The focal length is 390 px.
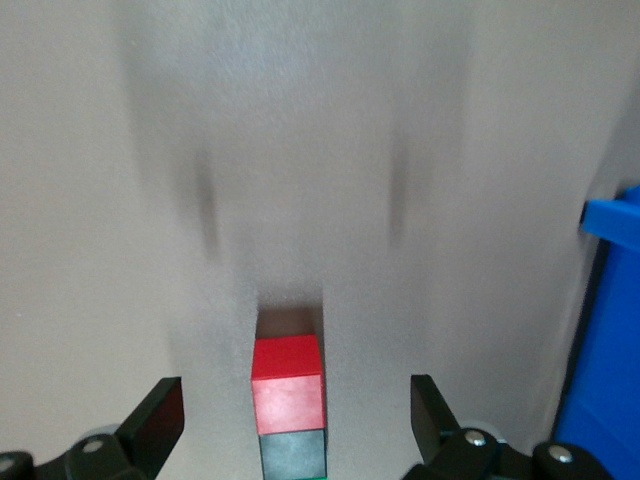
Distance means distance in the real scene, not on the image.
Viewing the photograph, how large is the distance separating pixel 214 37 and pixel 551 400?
28.5cm

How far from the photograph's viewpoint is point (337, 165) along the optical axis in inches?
7.57

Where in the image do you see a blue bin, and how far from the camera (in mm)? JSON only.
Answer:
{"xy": [608, 340], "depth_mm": 207}

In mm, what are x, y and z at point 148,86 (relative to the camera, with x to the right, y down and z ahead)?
(-80, -71, 176)

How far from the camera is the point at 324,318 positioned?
21.8 cm

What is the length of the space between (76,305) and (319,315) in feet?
0.430

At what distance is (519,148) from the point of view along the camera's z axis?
195 mm

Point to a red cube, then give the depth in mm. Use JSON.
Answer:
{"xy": [288, 383], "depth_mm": 186}

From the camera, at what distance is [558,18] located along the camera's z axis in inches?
7.01

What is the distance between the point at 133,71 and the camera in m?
0.173

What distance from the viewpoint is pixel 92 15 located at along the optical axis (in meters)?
0.166

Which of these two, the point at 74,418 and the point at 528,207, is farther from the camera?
the point at 74,418

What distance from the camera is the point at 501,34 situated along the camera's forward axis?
178 mm

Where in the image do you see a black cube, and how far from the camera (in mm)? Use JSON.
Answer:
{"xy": [294, 453], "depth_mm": 201}

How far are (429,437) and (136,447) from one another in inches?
3.52

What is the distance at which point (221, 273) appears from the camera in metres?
0.206

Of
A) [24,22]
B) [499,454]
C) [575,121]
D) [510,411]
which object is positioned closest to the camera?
[499,454]

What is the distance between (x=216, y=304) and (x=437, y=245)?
124 mm

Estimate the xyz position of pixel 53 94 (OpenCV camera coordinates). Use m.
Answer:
(-0.122, -0.067, 0.174)
